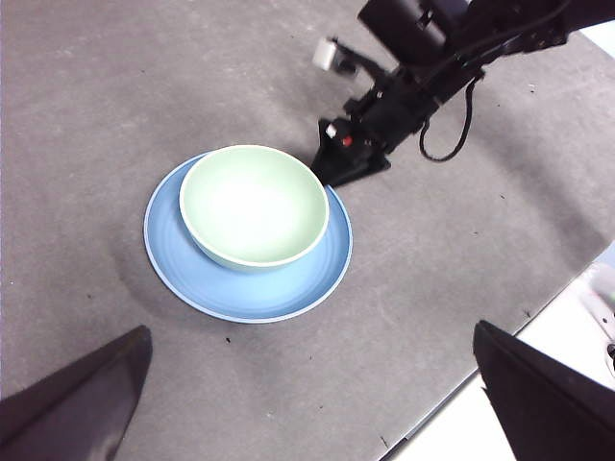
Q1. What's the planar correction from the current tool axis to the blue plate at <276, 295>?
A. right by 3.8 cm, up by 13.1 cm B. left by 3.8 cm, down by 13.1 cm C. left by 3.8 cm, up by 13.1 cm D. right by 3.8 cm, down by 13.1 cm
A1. B.

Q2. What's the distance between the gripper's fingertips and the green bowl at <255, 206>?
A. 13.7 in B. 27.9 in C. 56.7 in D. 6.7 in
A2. A.

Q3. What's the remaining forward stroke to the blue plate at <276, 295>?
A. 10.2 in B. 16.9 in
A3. A.

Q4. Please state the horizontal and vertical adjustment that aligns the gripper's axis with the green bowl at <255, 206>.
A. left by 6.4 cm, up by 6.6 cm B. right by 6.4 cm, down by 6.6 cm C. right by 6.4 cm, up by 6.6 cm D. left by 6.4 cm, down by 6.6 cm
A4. D.

